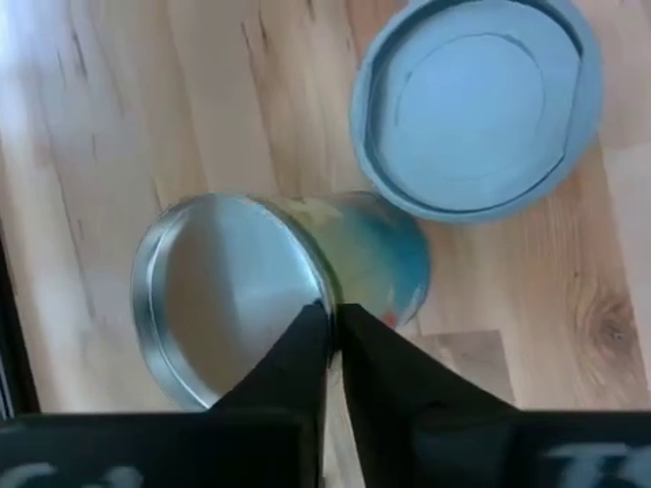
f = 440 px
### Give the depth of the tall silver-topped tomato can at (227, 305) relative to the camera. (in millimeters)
123 millimetres

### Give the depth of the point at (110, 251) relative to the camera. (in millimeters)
276 millimetres

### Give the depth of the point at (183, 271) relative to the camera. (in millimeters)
125 millimetres

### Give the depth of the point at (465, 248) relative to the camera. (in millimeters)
183 millimetres

